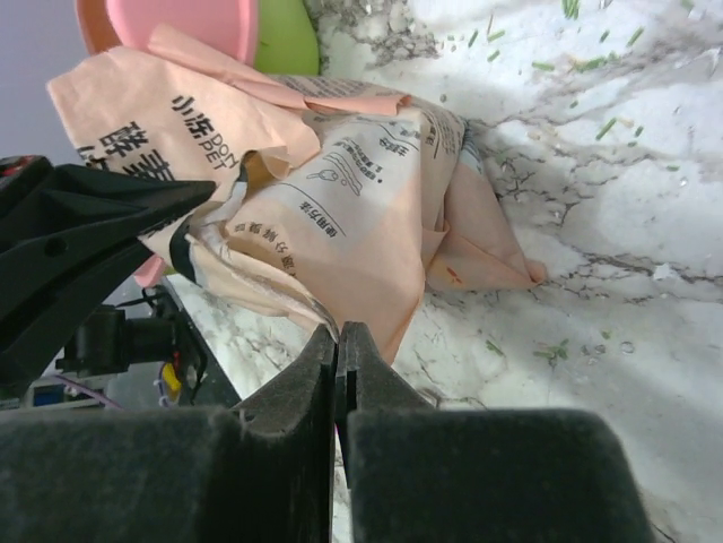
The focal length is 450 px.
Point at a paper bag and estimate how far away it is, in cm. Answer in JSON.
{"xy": [373, 203], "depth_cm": 18.5}
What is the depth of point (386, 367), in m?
0.100
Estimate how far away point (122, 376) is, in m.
0.838
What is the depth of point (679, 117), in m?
0.189
